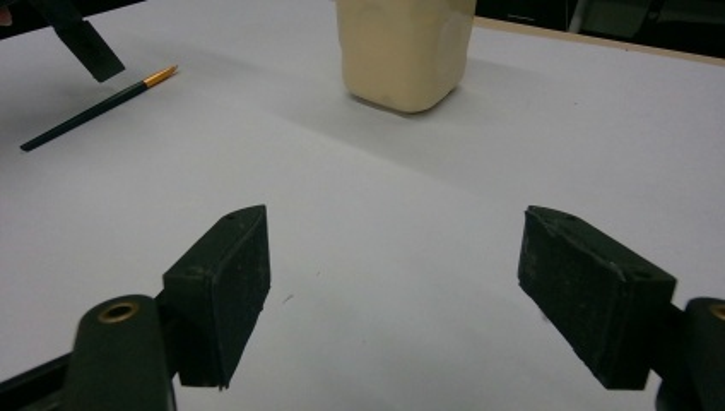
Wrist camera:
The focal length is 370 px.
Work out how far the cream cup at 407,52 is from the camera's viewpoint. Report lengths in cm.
24.5 cm.
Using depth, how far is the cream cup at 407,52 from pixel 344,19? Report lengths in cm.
5.4 cm.
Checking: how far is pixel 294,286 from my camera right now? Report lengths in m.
0.178 m.
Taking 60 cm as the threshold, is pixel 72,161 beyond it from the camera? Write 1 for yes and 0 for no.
0
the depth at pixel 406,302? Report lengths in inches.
6.7 in.
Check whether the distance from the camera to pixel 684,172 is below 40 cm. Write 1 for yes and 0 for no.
1
